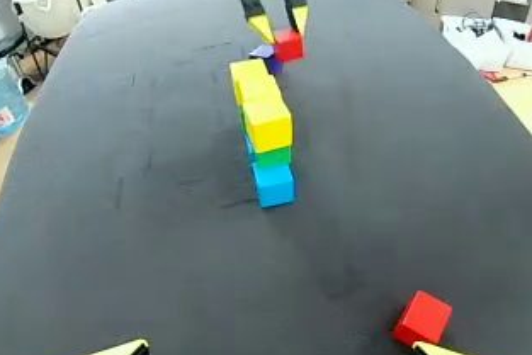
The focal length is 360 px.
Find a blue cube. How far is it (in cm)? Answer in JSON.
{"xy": [274, 182], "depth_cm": 30.2}
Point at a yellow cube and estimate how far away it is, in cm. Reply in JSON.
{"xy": [267, 116], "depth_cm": 26.0}
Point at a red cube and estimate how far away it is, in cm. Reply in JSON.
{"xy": [425, 318], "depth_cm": 22.9}
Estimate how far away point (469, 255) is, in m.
0.285
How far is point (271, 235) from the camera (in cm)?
30.7
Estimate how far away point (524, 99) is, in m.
1.651
